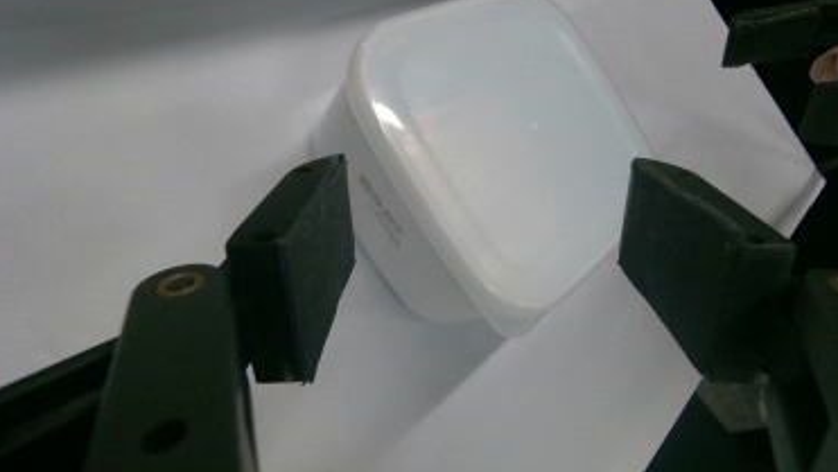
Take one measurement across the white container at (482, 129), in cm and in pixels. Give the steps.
Real span ≈ 10.9 cm
Edges: (391, 19), (569, 291)
Span in the image = √((569 - 391)² + (291 - 19)²) = 325 px
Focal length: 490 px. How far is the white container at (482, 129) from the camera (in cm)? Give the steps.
Depth = focal length · real span / span in the image = 490 · 10.9 / 325 = 16.4 cm
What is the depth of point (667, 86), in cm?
38.8
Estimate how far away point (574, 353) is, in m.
0.245
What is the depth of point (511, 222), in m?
0.163
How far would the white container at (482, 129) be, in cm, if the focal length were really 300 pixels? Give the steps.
Depth = focal length · real span / span in the image = 300 · 10.9 / 325 = 10.1 cm
